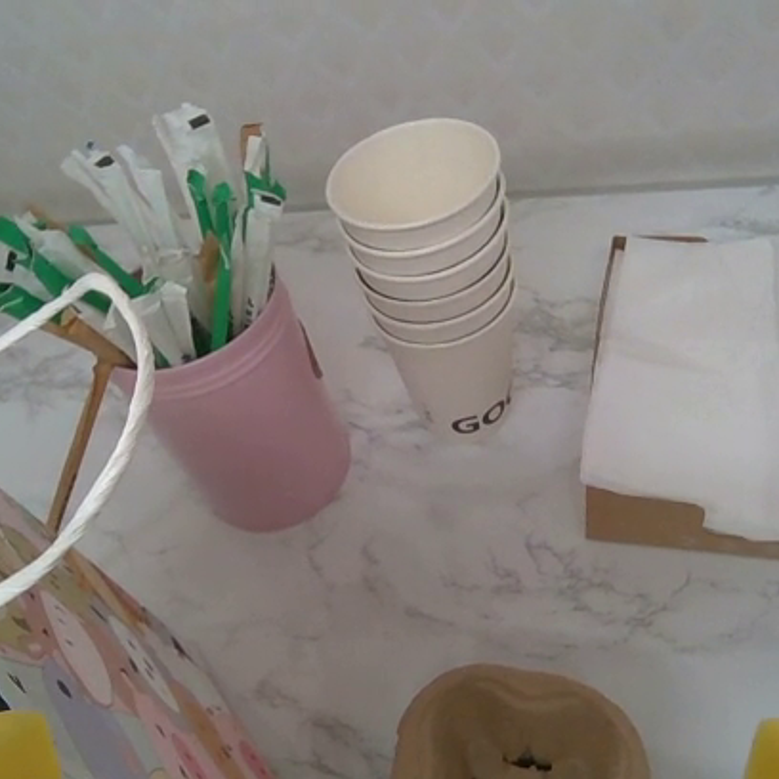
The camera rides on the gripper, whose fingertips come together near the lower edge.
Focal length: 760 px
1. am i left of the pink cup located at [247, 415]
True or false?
False
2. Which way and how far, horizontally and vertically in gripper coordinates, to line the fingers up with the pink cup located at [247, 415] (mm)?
It's 85mm left and 84mm down in the gripper's frame.
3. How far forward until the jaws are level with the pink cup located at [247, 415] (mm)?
Around 314mm to go.
